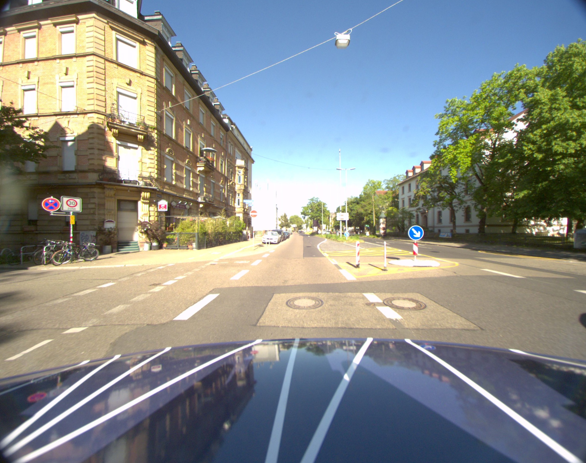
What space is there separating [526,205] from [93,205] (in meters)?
32.5

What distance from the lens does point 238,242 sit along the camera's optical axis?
24994 millimetres

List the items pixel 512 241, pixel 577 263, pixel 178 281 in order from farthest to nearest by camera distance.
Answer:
1. pixel 512 241
2. pixel 577 263
3. pixel 178 281

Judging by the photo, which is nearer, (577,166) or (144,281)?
(144,281)

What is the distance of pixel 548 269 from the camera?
811cm

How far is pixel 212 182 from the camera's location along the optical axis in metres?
25.9

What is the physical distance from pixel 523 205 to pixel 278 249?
20964 mm

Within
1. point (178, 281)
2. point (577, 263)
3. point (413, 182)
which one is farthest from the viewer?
point (413, 182)

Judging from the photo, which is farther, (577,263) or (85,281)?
(577,263)

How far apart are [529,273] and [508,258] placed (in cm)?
532

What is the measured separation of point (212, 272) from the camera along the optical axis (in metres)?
8.64

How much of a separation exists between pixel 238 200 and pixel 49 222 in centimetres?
2417

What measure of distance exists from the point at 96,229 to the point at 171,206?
17.1 feet

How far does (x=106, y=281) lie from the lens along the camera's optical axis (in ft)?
24.0

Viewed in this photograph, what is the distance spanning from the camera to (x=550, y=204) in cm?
1582

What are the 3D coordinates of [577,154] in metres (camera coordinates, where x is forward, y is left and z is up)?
(15.18, -20.78, 5.63)

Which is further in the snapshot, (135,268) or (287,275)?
(135,268)

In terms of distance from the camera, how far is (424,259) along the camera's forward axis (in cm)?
1050

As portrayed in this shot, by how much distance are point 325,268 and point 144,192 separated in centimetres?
1381

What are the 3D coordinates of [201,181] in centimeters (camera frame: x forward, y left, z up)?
(2313, 975, 531)

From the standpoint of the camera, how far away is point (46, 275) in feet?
28.0

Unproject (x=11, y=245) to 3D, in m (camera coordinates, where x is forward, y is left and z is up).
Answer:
(14.62, 18.56, -0.91)

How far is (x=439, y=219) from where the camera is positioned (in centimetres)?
4004
